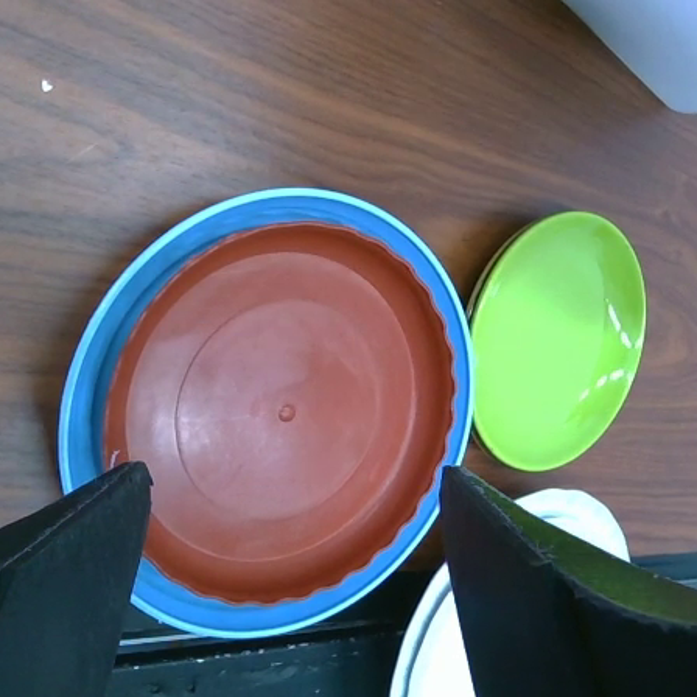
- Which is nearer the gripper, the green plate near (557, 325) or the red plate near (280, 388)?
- the red plate
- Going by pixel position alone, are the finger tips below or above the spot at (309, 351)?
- below
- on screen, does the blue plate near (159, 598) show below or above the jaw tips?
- below
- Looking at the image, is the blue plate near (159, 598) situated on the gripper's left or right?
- left
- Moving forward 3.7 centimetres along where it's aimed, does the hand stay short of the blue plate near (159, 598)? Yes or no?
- no
